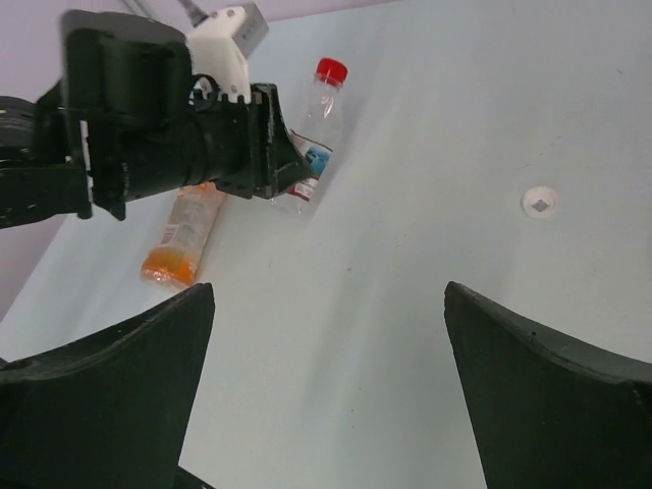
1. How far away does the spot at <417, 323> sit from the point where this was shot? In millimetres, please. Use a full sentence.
Looking through the camera, the spot at <417, 323> is about 380 mm away.
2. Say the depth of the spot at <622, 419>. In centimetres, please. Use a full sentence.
Looking through the camera, the spot at <622, 419> is about 5.8 cm away.
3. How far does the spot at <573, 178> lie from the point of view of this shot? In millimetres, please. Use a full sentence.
The spot at <573, 178> is at a depth of 382 mm.
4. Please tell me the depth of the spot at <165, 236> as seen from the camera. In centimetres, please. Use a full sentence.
The spot at <165, 236> has a depth from the camera of 49.9 cm.
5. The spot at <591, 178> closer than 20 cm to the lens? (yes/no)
No
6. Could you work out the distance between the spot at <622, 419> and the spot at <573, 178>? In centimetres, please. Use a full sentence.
The straight-line distance between the spot at <622, 419> and the spot at <573, 178> is 38.7 cm.
